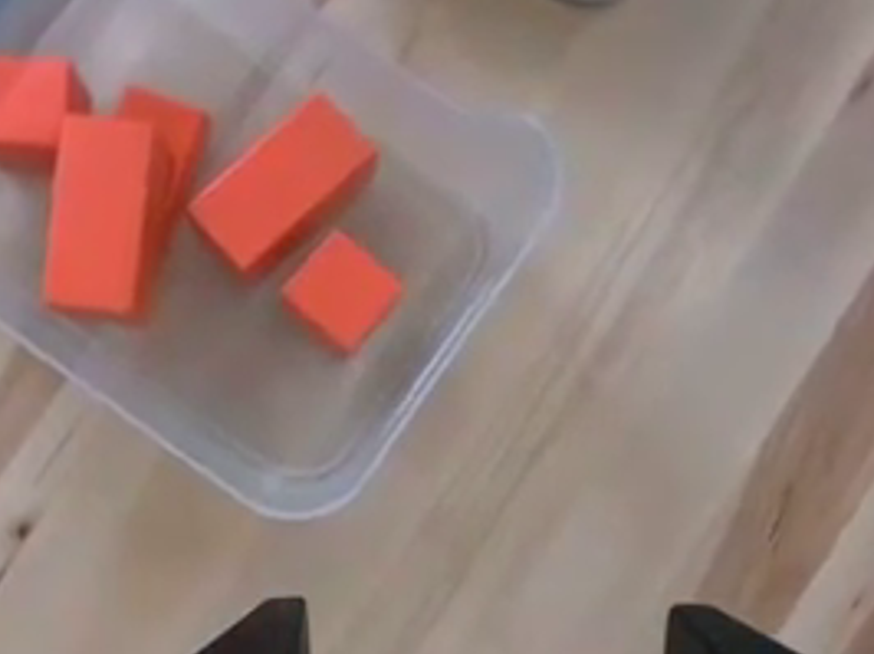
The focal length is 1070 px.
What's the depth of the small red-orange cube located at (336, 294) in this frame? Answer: 35.5 cm.
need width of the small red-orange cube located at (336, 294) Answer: 3.1 cm.
